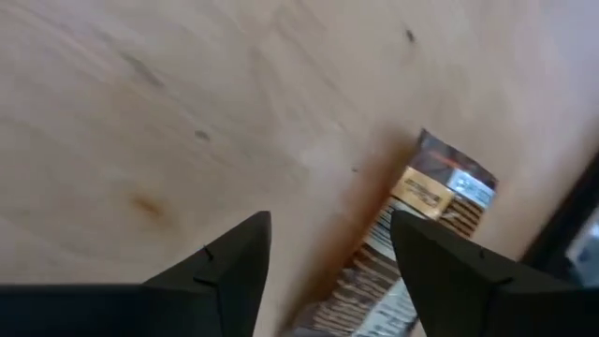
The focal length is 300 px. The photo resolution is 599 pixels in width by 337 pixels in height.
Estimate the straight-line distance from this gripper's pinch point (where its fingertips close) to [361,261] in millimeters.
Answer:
40

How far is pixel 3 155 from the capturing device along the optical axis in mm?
86

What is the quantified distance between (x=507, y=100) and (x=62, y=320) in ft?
0.70

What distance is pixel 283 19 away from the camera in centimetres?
11.2

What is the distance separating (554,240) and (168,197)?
256 millimetres

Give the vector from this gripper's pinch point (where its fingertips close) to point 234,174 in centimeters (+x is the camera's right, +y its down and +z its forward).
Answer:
(-3.6, -1.7, 0.7)

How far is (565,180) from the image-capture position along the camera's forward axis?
224 mm

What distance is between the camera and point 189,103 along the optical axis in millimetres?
104

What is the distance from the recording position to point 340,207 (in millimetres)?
141

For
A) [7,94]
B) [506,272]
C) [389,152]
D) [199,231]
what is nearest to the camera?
[506,272]

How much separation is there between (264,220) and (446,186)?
0.09 meters

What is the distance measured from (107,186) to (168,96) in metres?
0.04

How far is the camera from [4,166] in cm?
8.7

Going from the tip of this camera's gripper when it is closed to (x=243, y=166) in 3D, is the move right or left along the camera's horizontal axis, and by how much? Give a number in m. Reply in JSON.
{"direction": "left", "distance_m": 0.033}

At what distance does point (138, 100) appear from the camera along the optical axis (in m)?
0.10

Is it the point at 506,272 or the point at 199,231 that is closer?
the point at 506,272

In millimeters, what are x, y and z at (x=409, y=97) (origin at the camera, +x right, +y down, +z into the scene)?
(52, -34, 145)

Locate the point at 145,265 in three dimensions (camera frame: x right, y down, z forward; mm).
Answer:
(-56, 35, 109)

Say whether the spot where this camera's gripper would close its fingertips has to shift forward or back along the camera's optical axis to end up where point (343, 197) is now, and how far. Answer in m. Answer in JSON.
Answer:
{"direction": "forward", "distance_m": 0.031}

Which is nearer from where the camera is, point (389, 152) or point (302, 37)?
point (302, 37)

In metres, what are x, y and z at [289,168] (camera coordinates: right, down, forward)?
(-0.005, -0.001, 0.126)

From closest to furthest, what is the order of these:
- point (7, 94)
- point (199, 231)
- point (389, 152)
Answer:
1. point (7, 94)
2. point (199, 231)
3. point (389, 152)

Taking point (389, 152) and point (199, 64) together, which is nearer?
point (199, 64)

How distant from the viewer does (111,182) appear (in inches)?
3.90

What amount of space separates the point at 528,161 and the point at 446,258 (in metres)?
0.17

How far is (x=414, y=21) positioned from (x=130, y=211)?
141 millimetres

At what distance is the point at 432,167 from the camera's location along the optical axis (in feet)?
0.44
